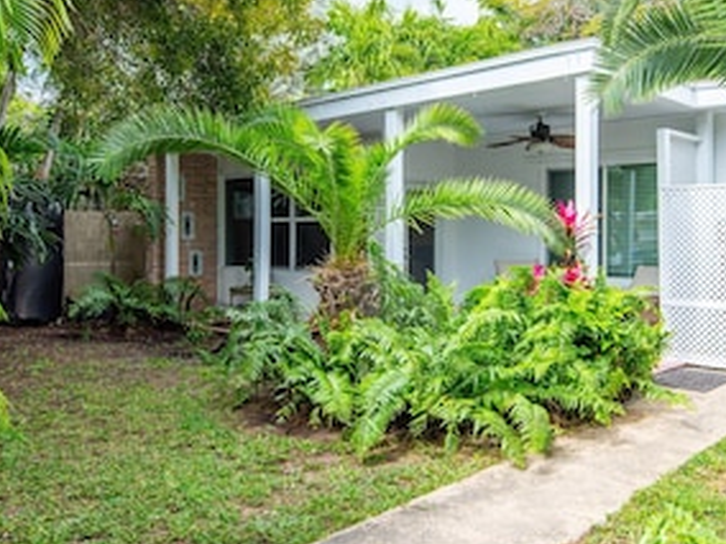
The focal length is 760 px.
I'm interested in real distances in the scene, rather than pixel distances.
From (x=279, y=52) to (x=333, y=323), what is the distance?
13.1 ft

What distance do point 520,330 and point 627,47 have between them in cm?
244

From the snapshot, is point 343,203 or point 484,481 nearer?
point 484,481

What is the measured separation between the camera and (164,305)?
10647 mm

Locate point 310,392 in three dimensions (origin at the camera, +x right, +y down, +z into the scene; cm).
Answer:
(-36, 88, 570)

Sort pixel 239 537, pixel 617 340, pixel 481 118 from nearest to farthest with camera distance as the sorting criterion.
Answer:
pixel 239 537
pixel 617 340
pixel 481 118

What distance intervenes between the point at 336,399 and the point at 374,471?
0.77 m

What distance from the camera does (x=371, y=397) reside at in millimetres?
5136

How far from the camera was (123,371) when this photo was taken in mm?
8037

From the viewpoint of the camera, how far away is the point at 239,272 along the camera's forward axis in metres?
13.0

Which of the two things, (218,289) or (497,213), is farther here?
(218,289)

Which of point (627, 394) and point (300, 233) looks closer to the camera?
point (627, 394)

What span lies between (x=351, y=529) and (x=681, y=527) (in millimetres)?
2268

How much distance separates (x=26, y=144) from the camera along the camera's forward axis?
29.7ft

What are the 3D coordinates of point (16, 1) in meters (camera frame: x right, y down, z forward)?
(-1.61, -1.28, 3.67)

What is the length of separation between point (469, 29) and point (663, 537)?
18.7m

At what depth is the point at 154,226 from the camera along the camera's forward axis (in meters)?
11.5

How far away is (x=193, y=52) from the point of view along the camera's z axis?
829cm

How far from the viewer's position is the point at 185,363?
27.8 ft

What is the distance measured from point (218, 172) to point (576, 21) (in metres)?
9.76

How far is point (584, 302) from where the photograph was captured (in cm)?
607

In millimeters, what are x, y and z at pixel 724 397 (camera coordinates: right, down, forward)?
(3160, 1085, 6380)

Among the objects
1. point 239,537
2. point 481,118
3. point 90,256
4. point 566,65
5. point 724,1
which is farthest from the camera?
point 90,256
